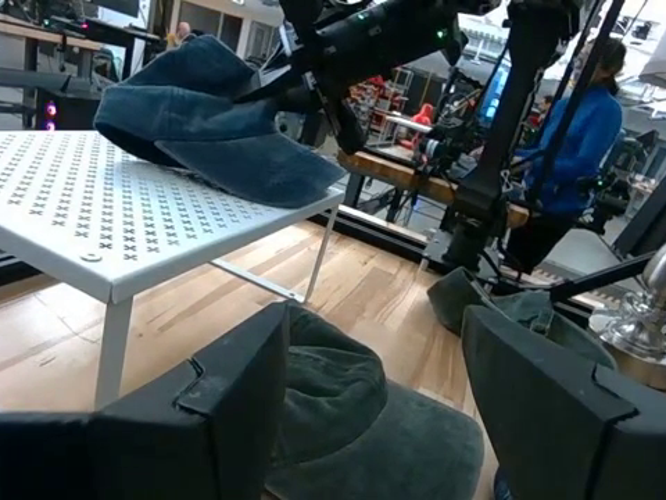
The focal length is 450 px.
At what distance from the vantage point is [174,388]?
6.6 centimetres

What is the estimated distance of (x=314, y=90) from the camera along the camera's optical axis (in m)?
0.418

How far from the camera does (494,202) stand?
26.85 inches

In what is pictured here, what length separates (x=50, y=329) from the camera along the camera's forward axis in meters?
0.366

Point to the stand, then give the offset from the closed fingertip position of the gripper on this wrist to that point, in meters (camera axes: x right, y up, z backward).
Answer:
(54, 195), offset (-0.174, 0.052, -0.154)

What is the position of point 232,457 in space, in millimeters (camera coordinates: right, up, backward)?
(-15, -31, -67)

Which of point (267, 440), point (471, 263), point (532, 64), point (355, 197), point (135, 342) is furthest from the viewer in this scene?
point (355, 197)

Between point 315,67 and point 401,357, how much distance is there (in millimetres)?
297

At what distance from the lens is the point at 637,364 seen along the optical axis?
572mm

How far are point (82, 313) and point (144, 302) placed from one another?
0.190ft

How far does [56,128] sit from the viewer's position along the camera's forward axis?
3124 mm

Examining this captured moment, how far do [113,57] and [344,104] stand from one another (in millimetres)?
3939

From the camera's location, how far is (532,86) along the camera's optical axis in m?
0.623

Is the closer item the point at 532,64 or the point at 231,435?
the point at 231,435

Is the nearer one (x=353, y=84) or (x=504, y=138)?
(x=353, y=84)

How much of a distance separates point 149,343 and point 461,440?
26.3cm

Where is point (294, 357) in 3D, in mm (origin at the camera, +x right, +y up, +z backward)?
(-29, -81, -339)

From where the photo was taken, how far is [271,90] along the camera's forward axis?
1.336ft
